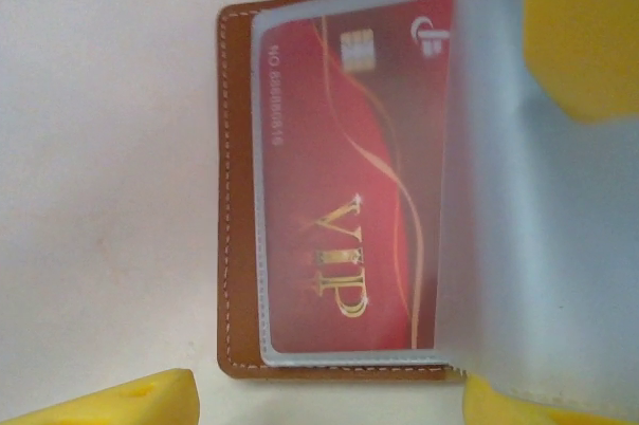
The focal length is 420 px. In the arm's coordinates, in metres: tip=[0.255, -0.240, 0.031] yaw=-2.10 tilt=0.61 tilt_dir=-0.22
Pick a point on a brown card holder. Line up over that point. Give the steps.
Brown card holder: pixel (239, 356)
Where the gripper would land: (337, 379)
Gap right in the picture ≈ -0.026 m
Gap up in the picture ≈ 0.005 m
Picture right, in the arm's axes = (cos(yaw), sin(yaw)) = (cos(-2.10), sin(-2.10)) = (-0.505, -0.863)
Picture up, in the arm's axes = (-sin(yaw), cos(yaw)) = (0.863, -0.505)
Move = gap right * picture right + gap up * picture up = -0.026 * (-0.505, -0.863) + 0.005 * (0.863, -0.505) = (0.017, 0.020) m
New position = tip + move = (0.255, -0.240) + (0.017, 0.020) = (0.272, -0.220) m
Distance to move = sqrt(0.017^2 + 0.020^2) = 0.026 m
Lined up before the move (within 0.02 m)? 0.026 >= 0.02, so no
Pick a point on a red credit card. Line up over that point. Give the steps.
Red credit card: pixel (354, 81)
Where the gripper would land: (337, 379)
Gap right in the picture ≈ 0.007 m
Gap up in the picture ≈ 0.075 m
Picture right, in the arm's axes = (cos(yaw), sin(yaw)) = (cos(-2.10), sin(-2.10)) = (-0.505, -0.863)
Picture up, in the arm's axes = (-sin(yaw), cos(yaw)) = (0.863, -0.505)
Move = gap right * picture right + gap up * picture up = 0.007 * (-0.505, -0.863) + 0.075 * (0.863, -0.505) = (0.061, -0.044) m
New position = tip + move = (0.255, -0.240) + (0.061, -0.044) = (0.316, -0.284) m
Distance to move = sqrt(0.061^2 + (-0.044)^2) = 0.075 m
Lined up before the move (within 0.02 m)? 0.075 >= 0.02, so no
